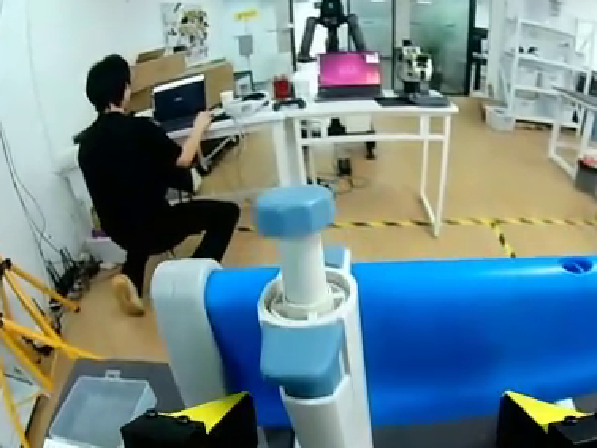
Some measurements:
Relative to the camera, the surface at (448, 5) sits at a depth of 4.213m.
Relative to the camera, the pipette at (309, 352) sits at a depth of 0.066m.
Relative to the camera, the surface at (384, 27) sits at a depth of 4.636m.
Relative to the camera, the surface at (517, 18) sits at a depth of 2.853m.
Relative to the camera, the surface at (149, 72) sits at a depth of 2.686m.
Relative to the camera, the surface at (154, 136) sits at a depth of 1.249m.
